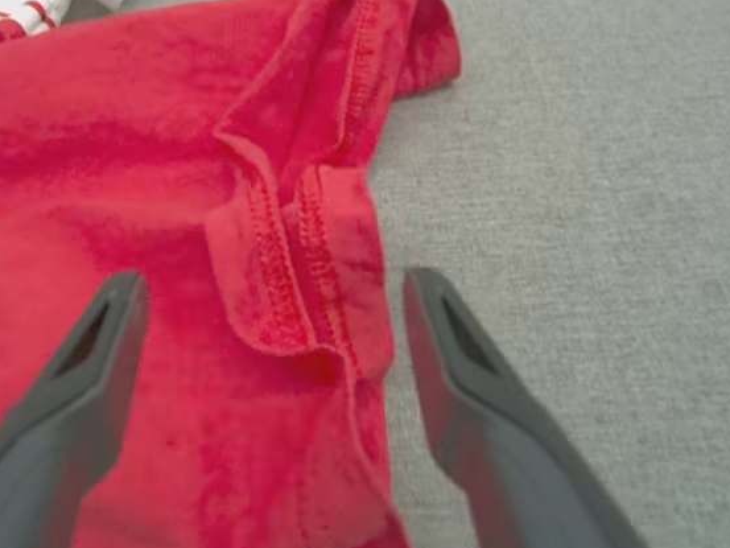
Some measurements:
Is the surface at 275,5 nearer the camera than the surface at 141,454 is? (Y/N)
N
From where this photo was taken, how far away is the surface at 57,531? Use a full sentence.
The range from the camera to the surface at 57,531 is 6.8 cm.
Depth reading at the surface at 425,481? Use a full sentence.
The depth of the surface at 425,481 is 16.2 cm.
